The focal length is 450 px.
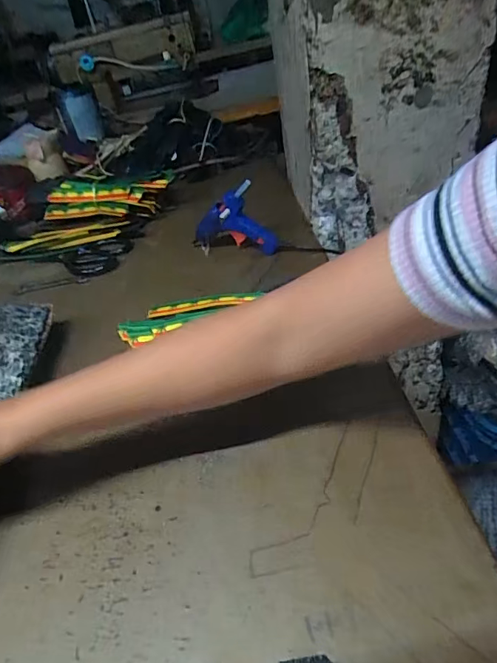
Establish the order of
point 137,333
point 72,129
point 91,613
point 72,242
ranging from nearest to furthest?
point 91,613 < point 137,333 < point 72,242 < point 72,129

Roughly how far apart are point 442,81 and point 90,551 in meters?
0.612

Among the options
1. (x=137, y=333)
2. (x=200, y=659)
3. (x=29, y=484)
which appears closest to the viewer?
(x=200, y=659)

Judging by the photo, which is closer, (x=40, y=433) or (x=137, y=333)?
(x=40, y=433)

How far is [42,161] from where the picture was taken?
96.4cm

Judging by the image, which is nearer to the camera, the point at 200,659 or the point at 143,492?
the point at 200,659

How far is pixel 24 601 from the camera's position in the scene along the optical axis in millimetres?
344

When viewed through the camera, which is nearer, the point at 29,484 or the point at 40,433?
the point at 40,433

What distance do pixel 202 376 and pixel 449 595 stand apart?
221mm

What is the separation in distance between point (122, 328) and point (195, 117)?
2.315 ft

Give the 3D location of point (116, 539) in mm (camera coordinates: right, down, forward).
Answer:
(-107, 168, 368)

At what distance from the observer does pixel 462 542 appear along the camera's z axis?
12.68 inches

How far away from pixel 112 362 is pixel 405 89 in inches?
18.19

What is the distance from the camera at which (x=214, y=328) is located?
0.342 m

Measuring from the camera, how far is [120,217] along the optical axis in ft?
2.859

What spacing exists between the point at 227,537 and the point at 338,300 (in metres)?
0.203

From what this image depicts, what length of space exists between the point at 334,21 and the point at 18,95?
1781 millimetres

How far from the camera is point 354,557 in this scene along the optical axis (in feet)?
1.073

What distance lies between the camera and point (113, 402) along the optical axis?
13.38 inches

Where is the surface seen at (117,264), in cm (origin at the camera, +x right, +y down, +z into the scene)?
(-21.8, -11.2, 75.9)

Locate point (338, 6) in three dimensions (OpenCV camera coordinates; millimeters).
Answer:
(93, -335, 468)

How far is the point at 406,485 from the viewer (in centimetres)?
36.0

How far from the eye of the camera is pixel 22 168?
963 millimetres
